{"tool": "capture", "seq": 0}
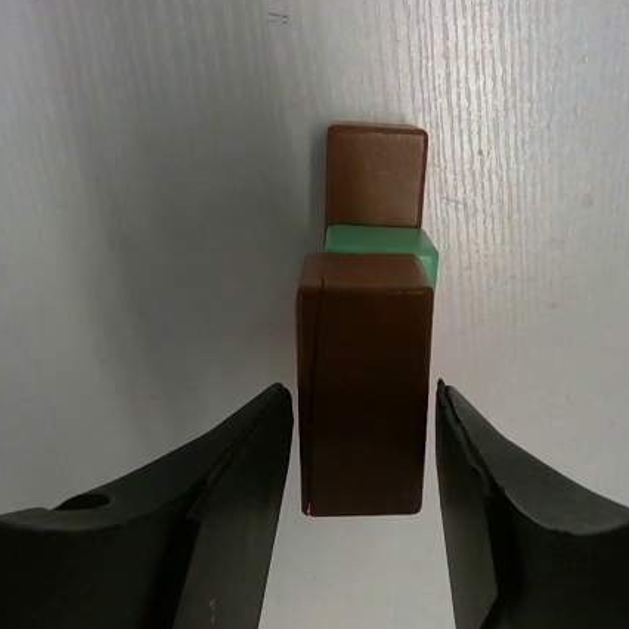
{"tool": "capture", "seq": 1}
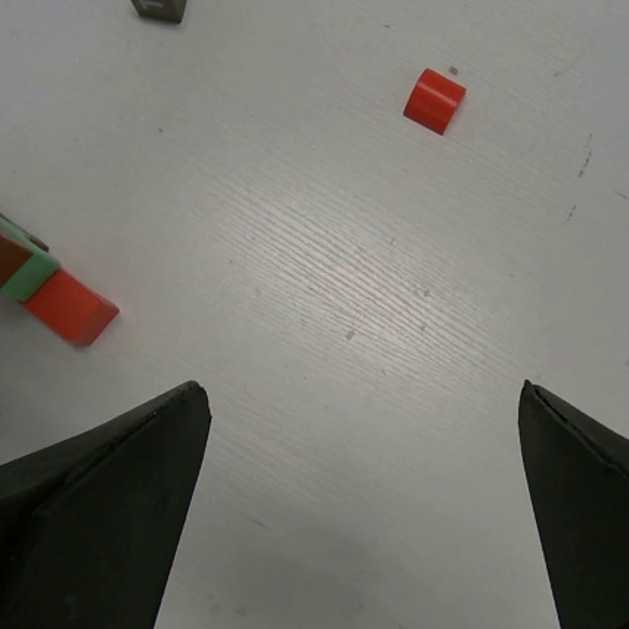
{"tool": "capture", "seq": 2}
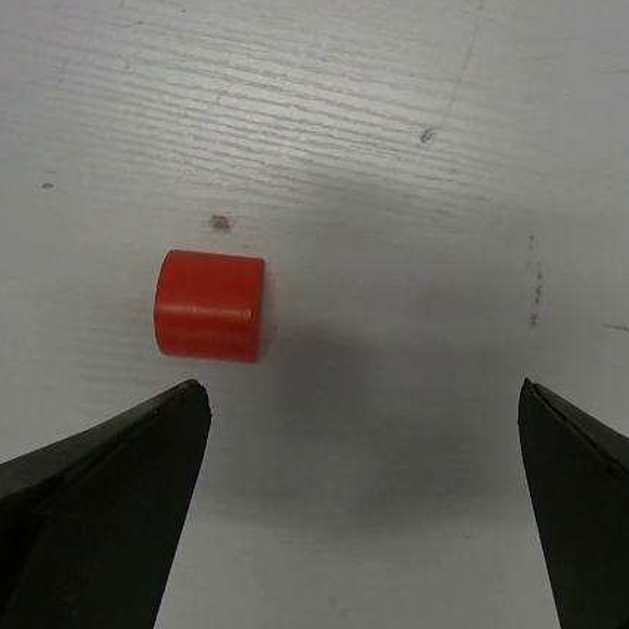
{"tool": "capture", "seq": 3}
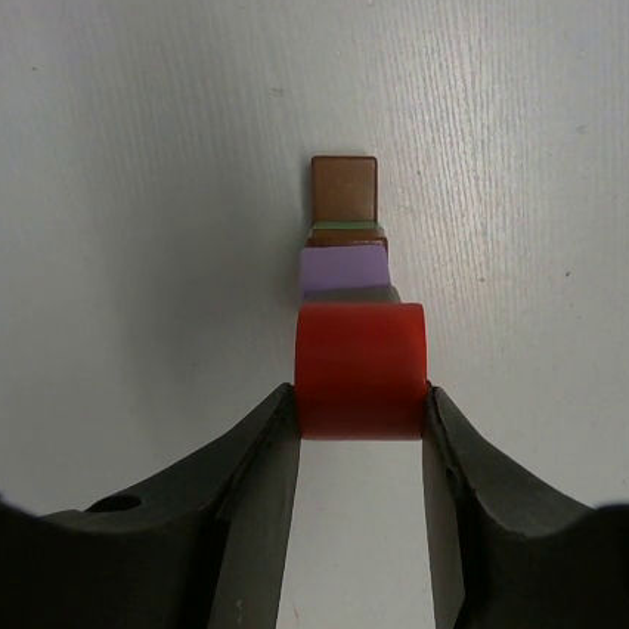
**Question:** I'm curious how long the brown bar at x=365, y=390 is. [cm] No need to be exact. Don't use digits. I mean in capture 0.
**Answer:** six centimetres

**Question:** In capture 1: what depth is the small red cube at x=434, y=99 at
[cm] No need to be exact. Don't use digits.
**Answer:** thirty-eight centimetres

